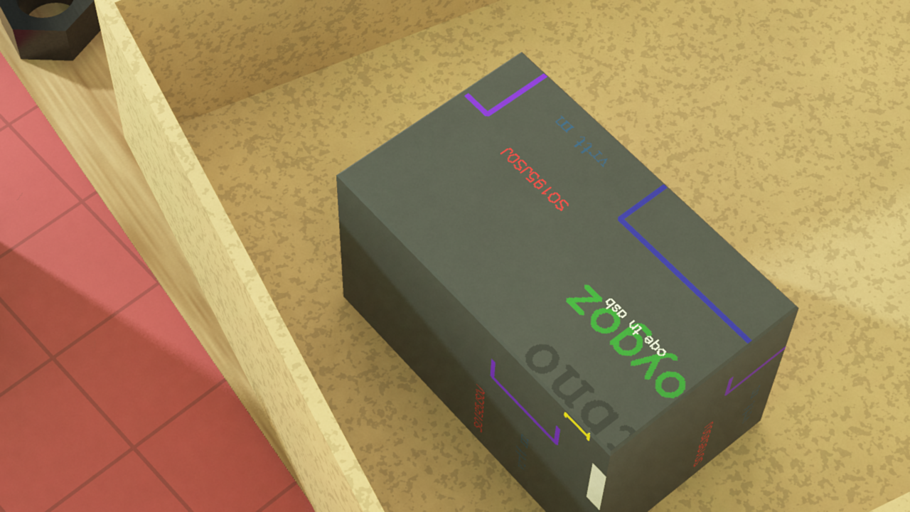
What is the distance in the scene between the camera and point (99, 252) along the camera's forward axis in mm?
627

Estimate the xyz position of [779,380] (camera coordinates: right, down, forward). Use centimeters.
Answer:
(10.4, 4.0, 60.1)

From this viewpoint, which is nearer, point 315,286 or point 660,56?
point 315,286

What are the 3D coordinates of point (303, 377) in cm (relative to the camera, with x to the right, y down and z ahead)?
(-4.1, 3.3, 51.7)

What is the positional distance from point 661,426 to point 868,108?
7.53 inches

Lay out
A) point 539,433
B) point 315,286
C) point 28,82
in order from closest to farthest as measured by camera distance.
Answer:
point 539,433
point 315,286
point 28,82

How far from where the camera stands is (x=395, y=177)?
1.817 feet

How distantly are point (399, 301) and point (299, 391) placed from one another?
0.219 feet

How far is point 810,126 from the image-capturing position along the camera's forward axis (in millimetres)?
655

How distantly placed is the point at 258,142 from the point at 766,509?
0.212m

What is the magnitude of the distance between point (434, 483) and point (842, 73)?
21.6cm

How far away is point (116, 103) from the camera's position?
2.160 feet

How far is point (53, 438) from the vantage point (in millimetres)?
590

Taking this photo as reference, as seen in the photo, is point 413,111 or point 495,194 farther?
point 413,111

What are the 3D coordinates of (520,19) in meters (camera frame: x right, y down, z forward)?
(0.023, -0.085, 0.678)

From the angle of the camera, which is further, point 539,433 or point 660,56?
point 660,56

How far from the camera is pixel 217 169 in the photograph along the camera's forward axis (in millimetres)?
640

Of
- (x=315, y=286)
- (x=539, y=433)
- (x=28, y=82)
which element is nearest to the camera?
(x=539, y=433)

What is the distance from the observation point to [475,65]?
0.666m

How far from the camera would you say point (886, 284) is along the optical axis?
2.038ft

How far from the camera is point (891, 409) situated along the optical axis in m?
0.596

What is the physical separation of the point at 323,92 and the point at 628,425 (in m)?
0.202

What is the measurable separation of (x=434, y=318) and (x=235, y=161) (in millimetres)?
121
